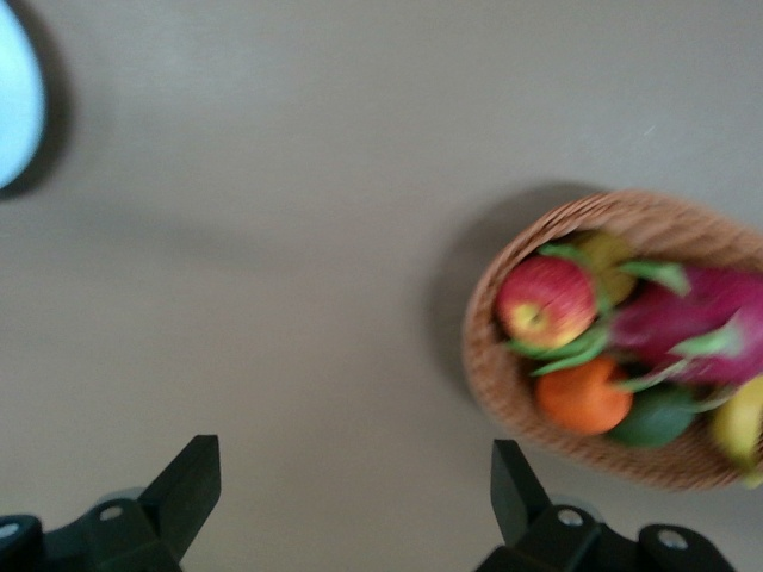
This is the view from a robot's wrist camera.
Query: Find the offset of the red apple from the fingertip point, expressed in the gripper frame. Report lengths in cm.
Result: 13.0 cm right, 4.1 cm up, 18.5 cm forward
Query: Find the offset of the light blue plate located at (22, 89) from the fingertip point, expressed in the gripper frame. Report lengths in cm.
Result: 29.1 cm left, 20.9 cm up, 23.4 cm forward
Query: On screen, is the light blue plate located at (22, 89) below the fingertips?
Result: no
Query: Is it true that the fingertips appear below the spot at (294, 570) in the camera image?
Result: no
